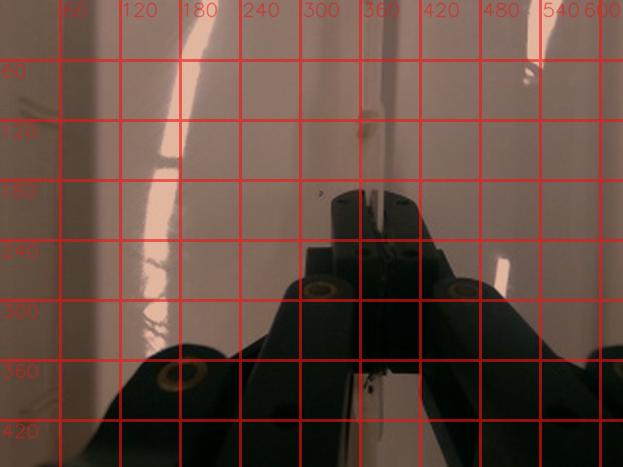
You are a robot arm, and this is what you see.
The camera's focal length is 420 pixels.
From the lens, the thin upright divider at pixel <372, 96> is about 167 millimeters away.
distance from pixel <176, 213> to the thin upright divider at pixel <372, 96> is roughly 92 millimeters
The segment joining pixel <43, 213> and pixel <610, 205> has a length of 228 millimeters.
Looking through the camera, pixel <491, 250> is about 173 millimeters away.
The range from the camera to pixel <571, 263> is 172 millimeters.
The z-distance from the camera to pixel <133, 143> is 174 millimeters.
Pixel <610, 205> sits 172 millimeters from the camera.
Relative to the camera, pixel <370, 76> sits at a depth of 169 millimeters.
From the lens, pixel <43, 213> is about 164 millimeters away.
